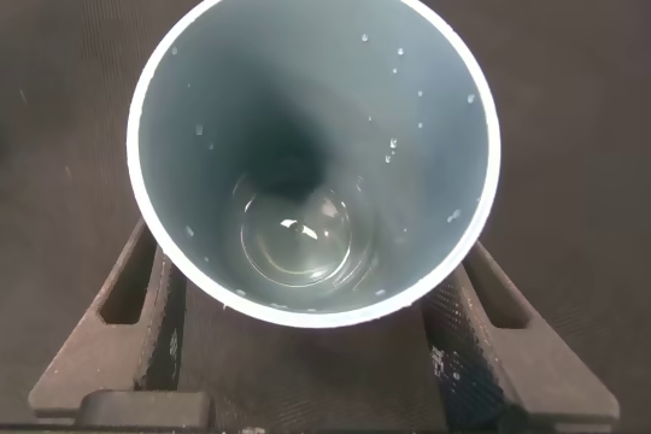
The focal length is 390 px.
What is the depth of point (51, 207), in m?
0.18
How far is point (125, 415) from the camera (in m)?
0.07
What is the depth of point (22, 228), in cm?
17.4
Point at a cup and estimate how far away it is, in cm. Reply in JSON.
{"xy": [310, 72], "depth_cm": 11.7}
